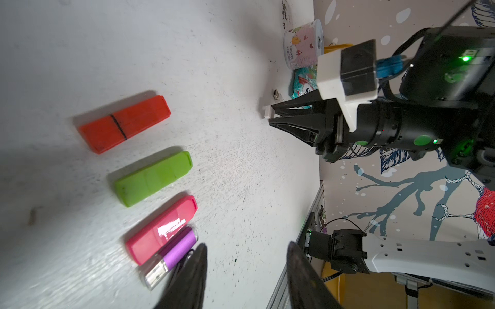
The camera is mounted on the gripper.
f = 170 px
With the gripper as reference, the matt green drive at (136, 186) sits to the left.
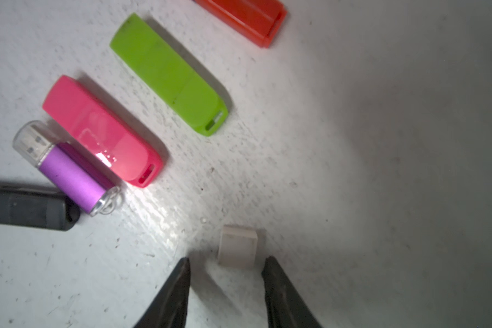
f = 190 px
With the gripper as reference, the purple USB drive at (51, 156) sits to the left.
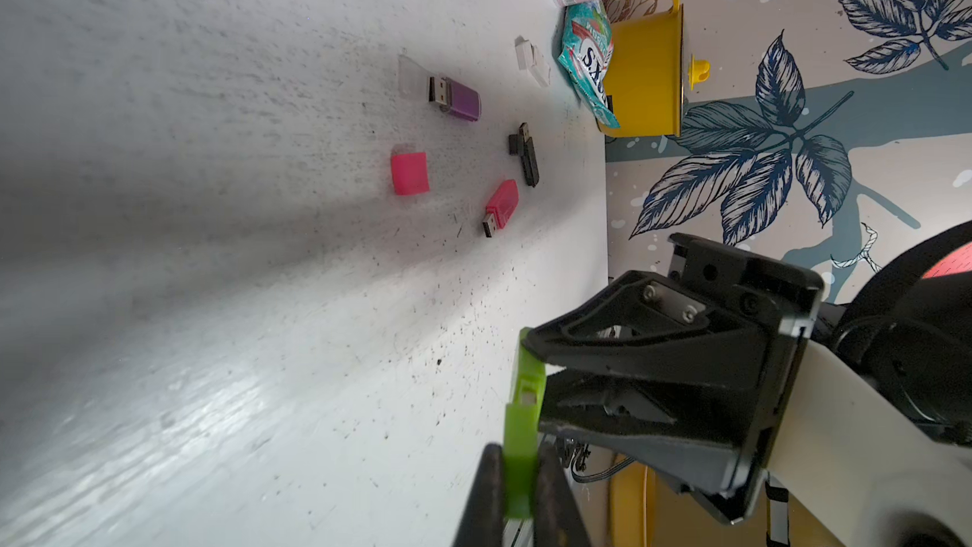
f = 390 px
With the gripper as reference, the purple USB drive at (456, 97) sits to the left.
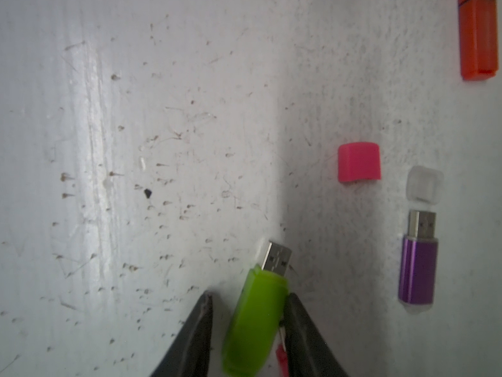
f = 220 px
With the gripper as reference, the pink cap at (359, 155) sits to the right.
